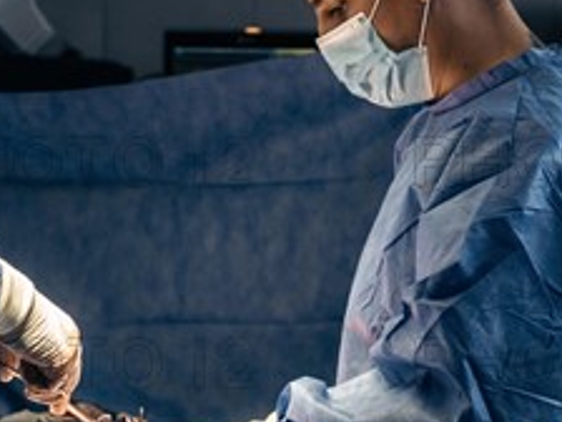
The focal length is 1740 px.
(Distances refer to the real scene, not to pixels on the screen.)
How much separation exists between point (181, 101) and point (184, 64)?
3.66 feet

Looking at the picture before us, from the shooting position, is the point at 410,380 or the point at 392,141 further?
the point at 392,141

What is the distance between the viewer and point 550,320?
208 cm

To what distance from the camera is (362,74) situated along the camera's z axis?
2.43m

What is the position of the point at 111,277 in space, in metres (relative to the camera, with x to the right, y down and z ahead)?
(-0.28, 0.11, 2.91)

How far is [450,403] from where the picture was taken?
2.05 metres

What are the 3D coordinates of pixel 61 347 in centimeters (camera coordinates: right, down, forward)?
(-29, 18, 228)

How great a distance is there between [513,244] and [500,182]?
0.09 m

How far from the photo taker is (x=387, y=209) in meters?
2.36

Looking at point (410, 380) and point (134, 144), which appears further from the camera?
point (134, 144)

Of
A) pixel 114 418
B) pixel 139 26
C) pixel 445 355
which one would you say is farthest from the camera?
pixel 139 26

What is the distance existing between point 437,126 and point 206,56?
5.74 ft

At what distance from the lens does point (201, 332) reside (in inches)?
114

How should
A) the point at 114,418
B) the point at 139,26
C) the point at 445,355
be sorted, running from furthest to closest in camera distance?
the point at 139,26, the point at 114,418, the point at 445,355

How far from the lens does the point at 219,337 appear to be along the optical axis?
2908mm

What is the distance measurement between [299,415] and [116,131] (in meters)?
0.92

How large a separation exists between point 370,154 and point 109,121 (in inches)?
17.3

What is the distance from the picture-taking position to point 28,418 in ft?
9.16

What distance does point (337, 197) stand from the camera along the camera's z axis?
9.61ft

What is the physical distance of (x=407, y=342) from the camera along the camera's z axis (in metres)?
2.12

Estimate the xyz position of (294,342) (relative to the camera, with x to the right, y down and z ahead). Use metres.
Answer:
(0.02, 0.22, 2.92)

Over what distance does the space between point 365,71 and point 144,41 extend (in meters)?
2.51
